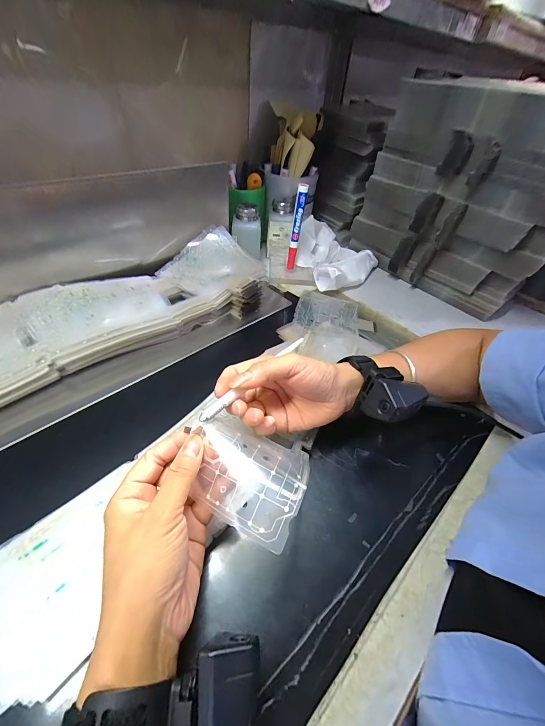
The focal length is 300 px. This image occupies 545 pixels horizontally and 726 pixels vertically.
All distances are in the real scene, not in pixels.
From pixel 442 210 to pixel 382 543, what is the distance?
46.1 centimetres

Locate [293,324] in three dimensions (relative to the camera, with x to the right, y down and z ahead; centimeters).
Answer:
(3.1, -5.9, 46.2)

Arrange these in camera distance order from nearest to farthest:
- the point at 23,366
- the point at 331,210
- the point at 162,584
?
the point at 162,584 < the point at 23,366 < the point at 331,210

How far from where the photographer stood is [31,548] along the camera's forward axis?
23.1 cm

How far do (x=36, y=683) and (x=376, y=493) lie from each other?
10.68 inches

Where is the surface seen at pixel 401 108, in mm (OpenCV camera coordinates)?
(234, -461, 551)

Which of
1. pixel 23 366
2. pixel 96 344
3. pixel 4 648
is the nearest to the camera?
pixel 4 648

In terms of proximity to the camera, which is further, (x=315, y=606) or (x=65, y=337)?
(x=65, y=337)

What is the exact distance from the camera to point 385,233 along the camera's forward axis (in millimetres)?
577

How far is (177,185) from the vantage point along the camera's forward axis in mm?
478

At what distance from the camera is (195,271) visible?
18.83 inches

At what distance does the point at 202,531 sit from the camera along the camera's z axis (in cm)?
22.2

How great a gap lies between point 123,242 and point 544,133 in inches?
23.33

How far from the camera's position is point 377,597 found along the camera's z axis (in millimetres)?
233

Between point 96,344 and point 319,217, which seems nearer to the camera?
point 96,344

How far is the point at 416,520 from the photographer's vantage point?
27.5cm

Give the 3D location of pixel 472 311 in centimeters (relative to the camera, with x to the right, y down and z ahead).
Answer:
(34.3, -8.9, 52.0)

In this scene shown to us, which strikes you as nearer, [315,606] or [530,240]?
[315,606]

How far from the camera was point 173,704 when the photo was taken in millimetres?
156

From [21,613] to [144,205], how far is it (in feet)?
1.645

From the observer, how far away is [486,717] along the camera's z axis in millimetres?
155

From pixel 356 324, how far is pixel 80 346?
38.0 centimetres

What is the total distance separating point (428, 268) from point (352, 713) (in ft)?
1.858
